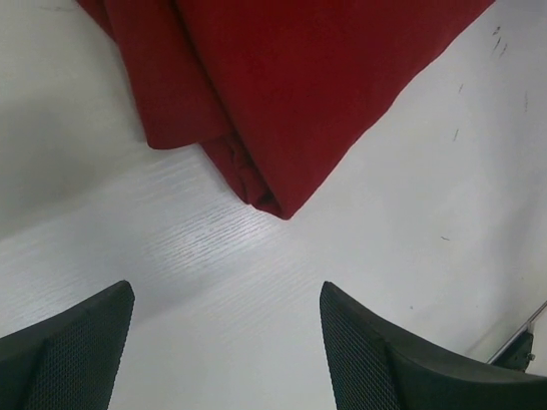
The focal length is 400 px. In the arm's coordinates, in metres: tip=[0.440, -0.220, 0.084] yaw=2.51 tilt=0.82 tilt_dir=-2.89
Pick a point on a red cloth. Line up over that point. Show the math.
Red cloth: at (276, 84)
Where the gripper would land: (154, 244)
Offset right in the picture ≈ 0.045 m
Offset up in the picture ≈ 0.077 m
Picture right, in the arm's axes = (cos(yaw), sin(yaw)) = (cos(2.51), sin(2.51)) = (-0.807, 0.590)
Picture up, in the arm's axes = (-sin(yaw), cos(yaw)) = (-0.590, -0.807)
Move = offset right × picture right + offset up × picture up = 0.045 × (-0.807, 0.590) + 0.077 × (-0.590, -0.807) = (-0.082, -0.036) m
Goal = tip + move = (0.440, -0.220) + (-0.082, -0.036) = (0.358, -0.256) m
Distance to move = √((-0.082)² + (-0.036)²) = 0.090 m
Already lined up (within 0.02 m)? 0.090 ≥ 0.02, so no
